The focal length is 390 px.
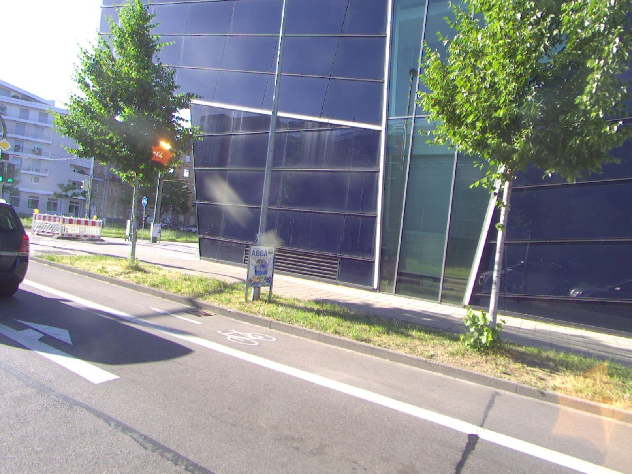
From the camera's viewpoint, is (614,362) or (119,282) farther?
(119,282)

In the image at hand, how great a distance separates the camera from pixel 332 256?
12863 mm

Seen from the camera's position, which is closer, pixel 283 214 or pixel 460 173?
pixel 460 173

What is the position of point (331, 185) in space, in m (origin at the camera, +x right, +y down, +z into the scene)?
(0.52, -1.65, 12.99)

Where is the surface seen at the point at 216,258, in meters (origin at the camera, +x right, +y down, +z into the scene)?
(-4.00, 0.85, 15.56)

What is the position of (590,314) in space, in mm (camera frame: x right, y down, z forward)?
(6452, 1750, 9148)

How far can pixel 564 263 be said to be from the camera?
9.50 meters

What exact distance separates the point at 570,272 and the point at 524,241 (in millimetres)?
1218

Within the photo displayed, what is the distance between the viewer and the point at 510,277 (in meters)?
10.1

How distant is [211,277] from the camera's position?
37.5 feet

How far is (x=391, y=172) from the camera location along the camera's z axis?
1209 centimetres

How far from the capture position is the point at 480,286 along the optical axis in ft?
34.2

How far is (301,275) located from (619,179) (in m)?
9.03

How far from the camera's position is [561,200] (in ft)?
31.7

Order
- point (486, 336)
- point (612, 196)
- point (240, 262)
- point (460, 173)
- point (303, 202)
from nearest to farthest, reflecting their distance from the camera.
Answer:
1. point (486, 336)
2. point (612, 196)
3. point (460, 173)
4. point (303, 202)
5. point (240, 262)

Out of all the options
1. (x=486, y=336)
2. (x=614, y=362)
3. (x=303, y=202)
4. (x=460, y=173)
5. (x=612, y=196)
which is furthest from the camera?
(x=303, y=202)

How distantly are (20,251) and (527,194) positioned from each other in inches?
427

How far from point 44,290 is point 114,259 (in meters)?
5.60

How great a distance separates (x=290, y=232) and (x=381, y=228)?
135 inches

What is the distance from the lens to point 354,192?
12.5 metres

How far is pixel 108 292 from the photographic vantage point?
331 inches

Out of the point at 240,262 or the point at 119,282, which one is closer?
the point at 119,282

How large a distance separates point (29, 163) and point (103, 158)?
7235cm
